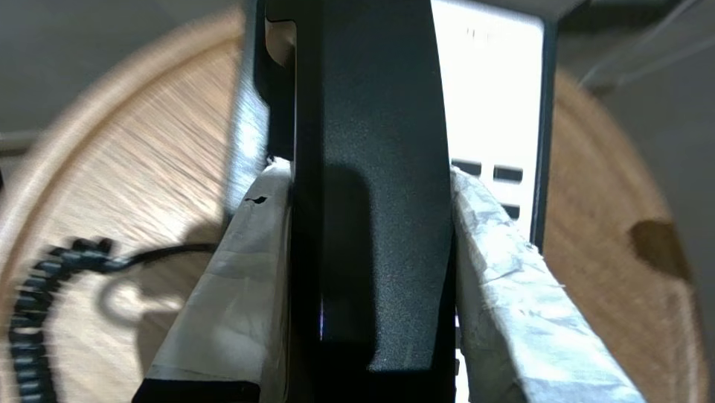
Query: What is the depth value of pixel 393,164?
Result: ~4.0 inches
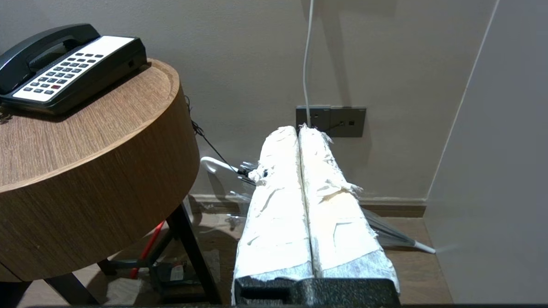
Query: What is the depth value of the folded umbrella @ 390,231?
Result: ~33.7 inches
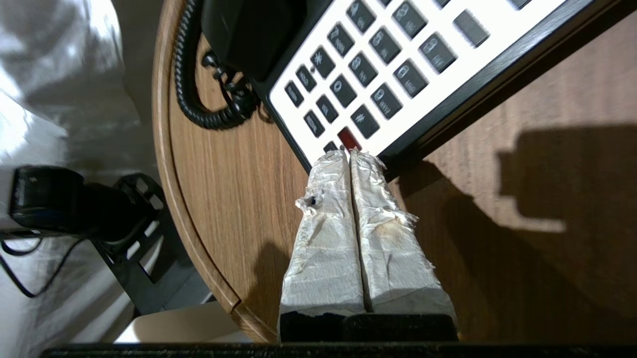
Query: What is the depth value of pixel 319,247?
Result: ~3.2 inches
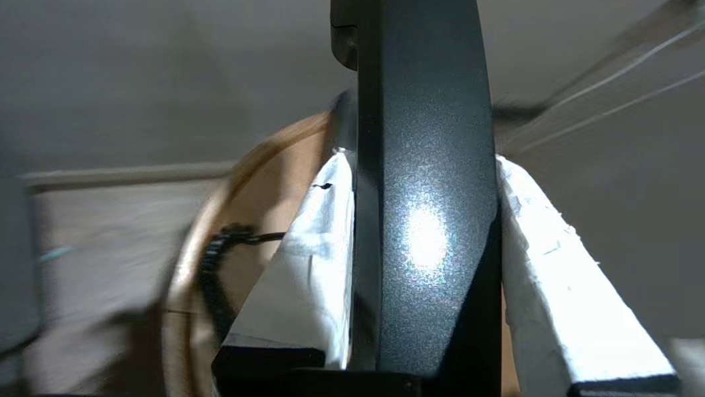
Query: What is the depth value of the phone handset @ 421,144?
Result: ~3.9 inches
